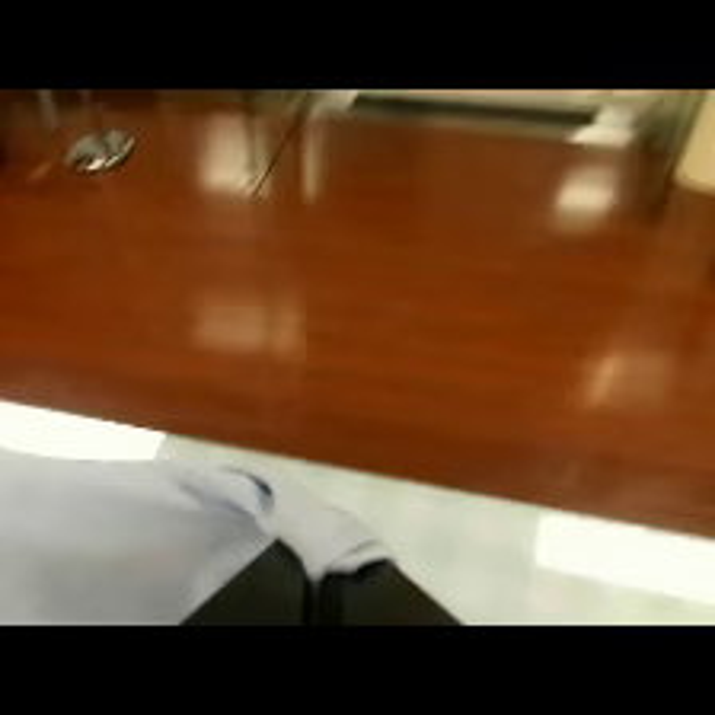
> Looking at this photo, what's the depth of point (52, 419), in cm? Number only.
92
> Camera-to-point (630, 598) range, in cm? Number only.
73
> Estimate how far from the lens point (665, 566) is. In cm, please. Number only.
75
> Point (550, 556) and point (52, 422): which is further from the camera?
point (52, 422)
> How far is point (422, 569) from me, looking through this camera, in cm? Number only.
76
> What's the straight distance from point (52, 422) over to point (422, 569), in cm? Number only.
49
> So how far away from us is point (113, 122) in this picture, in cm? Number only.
163
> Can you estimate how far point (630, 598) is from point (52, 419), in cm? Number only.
69
